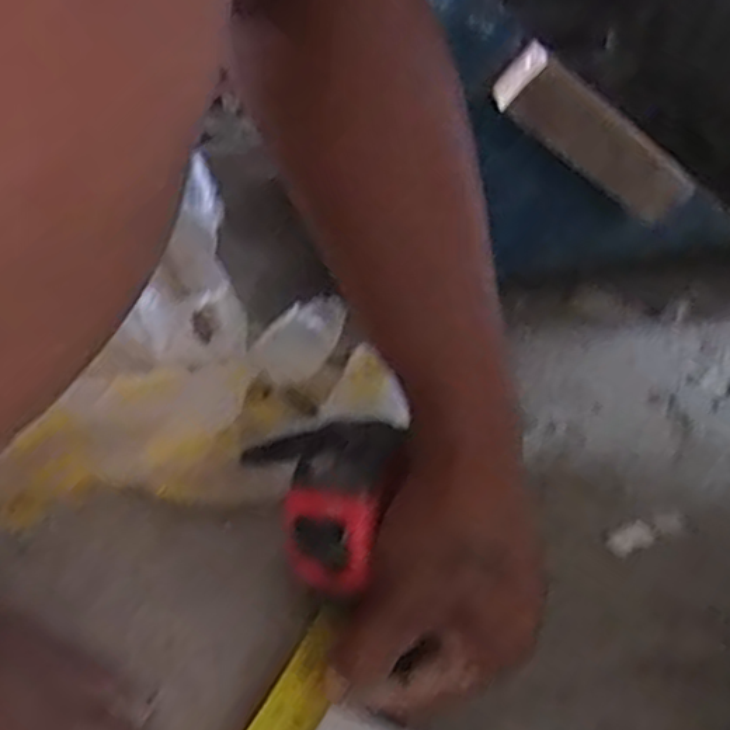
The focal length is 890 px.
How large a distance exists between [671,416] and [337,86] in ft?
1.15

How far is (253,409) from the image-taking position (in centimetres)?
51.9

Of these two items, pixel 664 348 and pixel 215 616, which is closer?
pixel 215 616

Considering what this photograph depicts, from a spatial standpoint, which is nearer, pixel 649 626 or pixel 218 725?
pixel 218 725

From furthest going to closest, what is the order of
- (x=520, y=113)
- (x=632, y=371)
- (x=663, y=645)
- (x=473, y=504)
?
(x=632, y=371)
(x=520, y=113)
(x=663, y=645)
(x=473, y=504)

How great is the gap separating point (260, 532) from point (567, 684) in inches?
6.23

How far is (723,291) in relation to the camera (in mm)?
644

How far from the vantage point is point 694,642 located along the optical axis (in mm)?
420

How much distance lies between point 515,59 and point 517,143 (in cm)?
5.7

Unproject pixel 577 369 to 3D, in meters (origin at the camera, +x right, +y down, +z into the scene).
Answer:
(0.139, 0.003, 0.581)

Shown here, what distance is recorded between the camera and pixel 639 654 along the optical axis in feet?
1.35

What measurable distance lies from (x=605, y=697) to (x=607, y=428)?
0.18 metres

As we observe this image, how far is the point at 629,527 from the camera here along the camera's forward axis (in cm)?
47.6

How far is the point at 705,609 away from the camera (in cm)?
43.5

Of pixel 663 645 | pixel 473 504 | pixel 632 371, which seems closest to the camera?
pixel 473 504

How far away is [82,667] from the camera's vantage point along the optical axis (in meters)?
0.38

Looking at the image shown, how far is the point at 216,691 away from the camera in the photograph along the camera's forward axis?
390 millimetres

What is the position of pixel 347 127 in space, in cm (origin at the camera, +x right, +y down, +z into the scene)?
(-0.6, -8.2, 30.1)

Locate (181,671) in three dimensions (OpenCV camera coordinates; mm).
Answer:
(-77, 129, 398)

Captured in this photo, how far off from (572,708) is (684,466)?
0.593ft

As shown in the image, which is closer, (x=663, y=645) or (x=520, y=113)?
(x=663, y=645)

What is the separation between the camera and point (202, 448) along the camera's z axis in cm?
46.6
